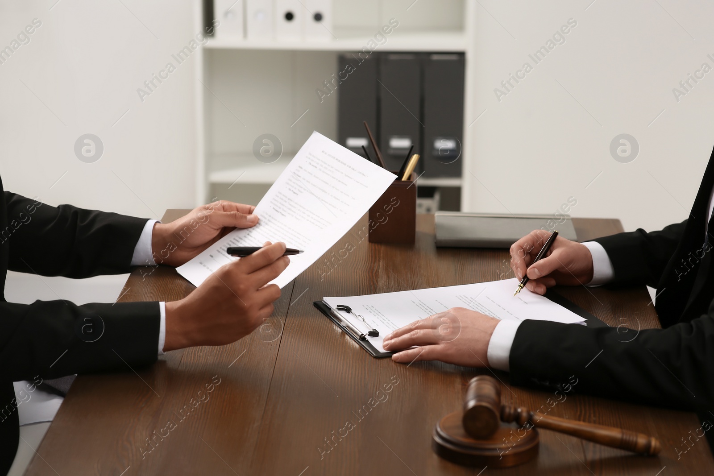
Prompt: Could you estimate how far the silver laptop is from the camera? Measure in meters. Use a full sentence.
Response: Measured from the camera, the silver laptop is 1.39 m away.

